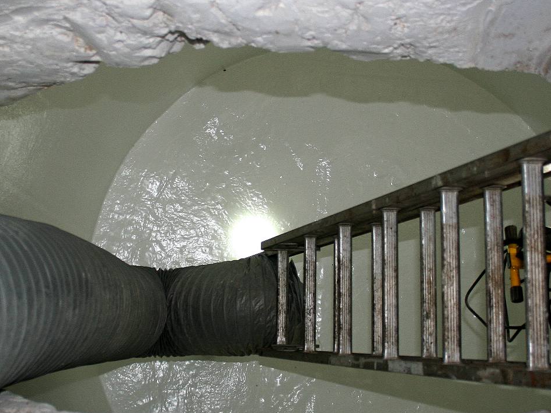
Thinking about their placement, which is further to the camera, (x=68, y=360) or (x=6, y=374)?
(x=68, y=360)

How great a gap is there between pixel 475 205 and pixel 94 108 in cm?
151

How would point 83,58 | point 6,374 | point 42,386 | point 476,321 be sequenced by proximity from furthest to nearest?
point 476,321 → point 42,386 → point 83,58 → point 6,374

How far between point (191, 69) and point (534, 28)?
59.0 inches

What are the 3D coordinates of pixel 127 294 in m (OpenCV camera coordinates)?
(-0.35, 0.21, 1.43)

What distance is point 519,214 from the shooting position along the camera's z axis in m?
2.36

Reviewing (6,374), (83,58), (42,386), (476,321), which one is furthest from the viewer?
(476,321)

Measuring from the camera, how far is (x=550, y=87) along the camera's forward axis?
2000 mm

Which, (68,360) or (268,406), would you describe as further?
(268,406)

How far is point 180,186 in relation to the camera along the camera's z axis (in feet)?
8.32

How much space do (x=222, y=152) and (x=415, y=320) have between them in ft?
3.38

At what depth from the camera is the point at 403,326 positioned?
2.40m

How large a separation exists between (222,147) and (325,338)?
89 centimetres

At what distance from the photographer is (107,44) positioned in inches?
45.6

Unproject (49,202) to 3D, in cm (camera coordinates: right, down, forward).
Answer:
(-80, -1, 214)

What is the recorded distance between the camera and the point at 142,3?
106 cm

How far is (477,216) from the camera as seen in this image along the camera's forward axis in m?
2.47

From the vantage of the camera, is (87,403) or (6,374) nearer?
(6,374)

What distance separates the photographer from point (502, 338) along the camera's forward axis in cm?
108

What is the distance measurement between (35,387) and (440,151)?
1.77 metres

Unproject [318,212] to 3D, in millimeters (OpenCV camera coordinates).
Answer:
(175, 25, 2495)

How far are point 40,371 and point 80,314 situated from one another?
0.45ft

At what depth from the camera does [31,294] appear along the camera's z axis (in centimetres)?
104
